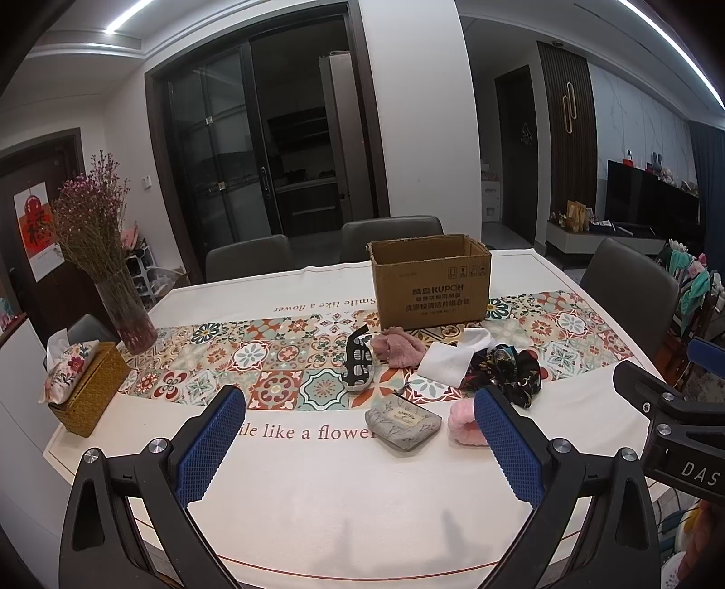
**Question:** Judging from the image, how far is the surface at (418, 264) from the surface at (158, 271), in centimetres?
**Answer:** 206.6 centimetres.

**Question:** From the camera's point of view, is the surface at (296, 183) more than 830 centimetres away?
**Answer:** No.

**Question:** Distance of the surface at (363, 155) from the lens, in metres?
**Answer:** 1.538 metres.

